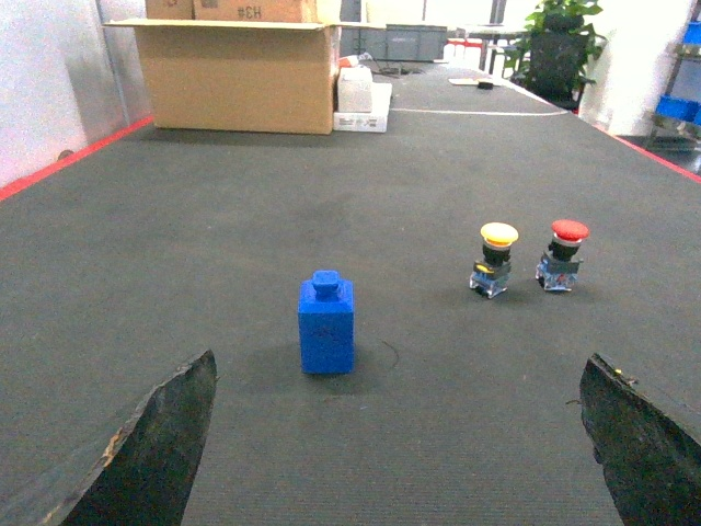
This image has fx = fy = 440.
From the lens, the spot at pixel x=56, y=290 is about 50.4 cm away.
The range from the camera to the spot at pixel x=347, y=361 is 39.2 cm.
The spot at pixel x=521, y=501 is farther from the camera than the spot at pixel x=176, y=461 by 21.8 cm.
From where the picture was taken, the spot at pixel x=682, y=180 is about 90.0 cm away.
